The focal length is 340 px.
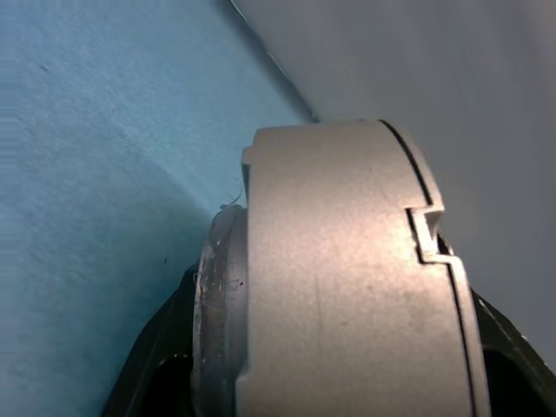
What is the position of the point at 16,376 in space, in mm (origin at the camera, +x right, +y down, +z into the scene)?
(-57, 34, 72)

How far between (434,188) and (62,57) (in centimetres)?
14.8

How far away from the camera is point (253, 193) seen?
6.6 cm

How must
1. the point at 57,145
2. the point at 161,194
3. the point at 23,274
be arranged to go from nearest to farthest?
1. the point at 23,274
2. the point at 57,145
3. the point at 161,194

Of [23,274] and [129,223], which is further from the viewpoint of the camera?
[129,223]

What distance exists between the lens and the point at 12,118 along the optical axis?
10.2 cm

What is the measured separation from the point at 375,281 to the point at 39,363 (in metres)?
0.08

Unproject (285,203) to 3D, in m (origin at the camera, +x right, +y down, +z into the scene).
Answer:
(0.001, -0.002, 0.065)

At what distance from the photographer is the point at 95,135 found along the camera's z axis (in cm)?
12.7

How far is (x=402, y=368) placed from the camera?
0.06m

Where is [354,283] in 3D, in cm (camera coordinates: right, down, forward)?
(1.2, 1.2, 5.9)

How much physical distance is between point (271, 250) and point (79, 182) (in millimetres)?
83

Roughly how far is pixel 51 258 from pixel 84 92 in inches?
3.04

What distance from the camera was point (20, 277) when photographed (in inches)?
3.22

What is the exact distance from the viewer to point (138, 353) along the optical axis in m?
0.07

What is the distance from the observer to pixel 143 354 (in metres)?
0.07

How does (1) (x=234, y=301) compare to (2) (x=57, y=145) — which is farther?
(2) (x=57, y=145)

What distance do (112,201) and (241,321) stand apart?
7.6cm

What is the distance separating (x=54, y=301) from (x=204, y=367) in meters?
0.05

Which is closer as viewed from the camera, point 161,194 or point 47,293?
point 47,293

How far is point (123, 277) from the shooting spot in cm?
10.2

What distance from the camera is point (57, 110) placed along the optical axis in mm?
119

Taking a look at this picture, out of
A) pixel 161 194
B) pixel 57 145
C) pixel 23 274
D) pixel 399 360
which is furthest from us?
pixel 161 194
